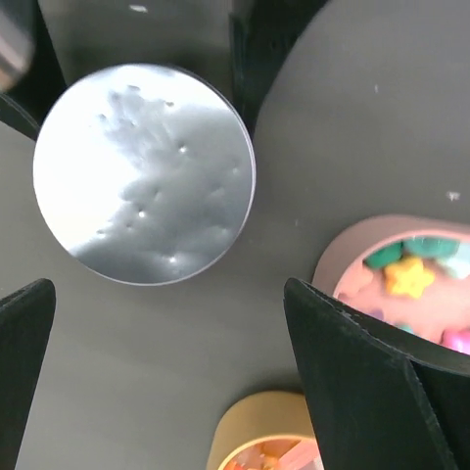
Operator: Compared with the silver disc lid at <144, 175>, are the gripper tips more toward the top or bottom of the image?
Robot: Bottom
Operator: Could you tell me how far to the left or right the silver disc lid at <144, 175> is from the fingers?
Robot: 0.8 cm to the left
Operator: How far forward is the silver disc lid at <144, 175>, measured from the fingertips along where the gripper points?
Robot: About 2.7 cm
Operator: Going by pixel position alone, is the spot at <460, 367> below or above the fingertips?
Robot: Below
